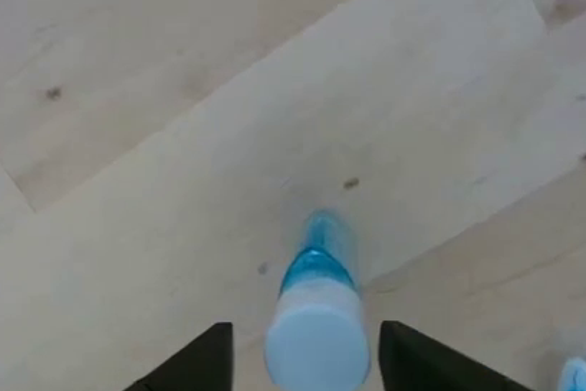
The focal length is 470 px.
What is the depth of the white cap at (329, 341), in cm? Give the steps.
Actual span ~ 2.3 cm
Edge pixels: (266, 341), (366, 341)
Span in pixels = 366 - 266 = 100 px
Depth = focal length * actual span / span in pixels = 470 * 2.3 / 100 = 10.8 cm
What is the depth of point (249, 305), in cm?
19.4
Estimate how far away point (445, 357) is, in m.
0.084
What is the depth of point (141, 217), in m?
0.188
